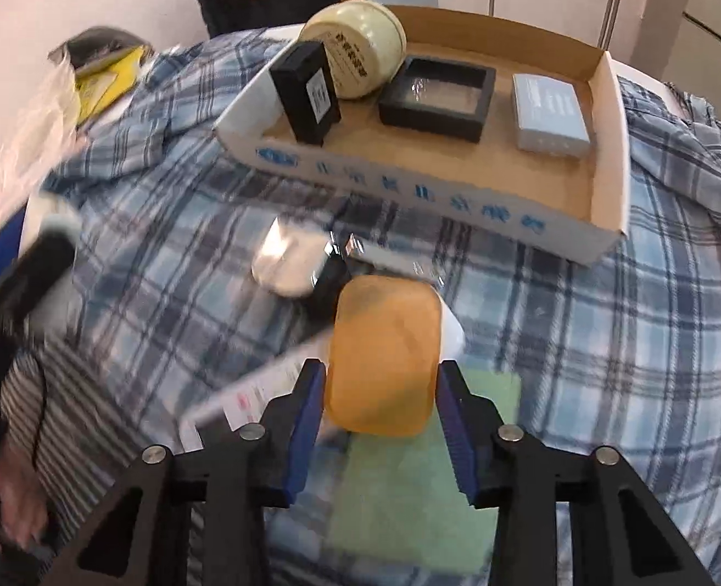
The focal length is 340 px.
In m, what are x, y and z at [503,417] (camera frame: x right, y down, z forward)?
(0.062, 0.055, 0.130)

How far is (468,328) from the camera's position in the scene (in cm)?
15.4

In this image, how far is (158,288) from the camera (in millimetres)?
194

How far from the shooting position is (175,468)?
6.6 cm

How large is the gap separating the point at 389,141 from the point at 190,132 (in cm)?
18.7

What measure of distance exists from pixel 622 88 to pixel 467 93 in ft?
0.52

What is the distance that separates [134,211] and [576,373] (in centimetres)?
32.2

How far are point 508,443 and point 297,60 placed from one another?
195 millimetres

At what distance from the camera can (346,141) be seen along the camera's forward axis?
8.20 inches

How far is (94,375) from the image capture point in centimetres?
17.0

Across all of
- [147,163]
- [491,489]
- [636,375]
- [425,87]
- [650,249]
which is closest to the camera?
[491,489]

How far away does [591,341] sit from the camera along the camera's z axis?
0.14 metres

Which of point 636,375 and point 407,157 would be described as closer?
point 636,375

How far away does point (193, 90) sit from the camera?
0.822ft

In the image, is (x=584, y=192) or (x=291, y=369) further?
(x=584, y=192)

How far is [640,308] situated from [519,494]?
0.15m

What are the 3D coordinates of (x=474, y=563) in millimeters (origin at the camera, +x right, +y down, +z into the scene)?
(46, 115, 102)

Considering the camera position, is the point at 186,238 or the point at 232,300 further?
the point at 186,238

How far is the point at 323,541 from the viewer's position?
0.413 ft

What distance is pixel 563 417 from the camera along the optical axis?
0.13 metres

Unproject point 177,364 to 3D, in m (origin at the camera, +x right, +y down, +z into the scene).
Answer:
(-0.105, 0.042, 0.170)

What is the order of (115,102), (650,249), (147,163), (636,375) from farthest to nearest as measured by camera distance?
(115,102), (147,163), (650,249), (636,375)
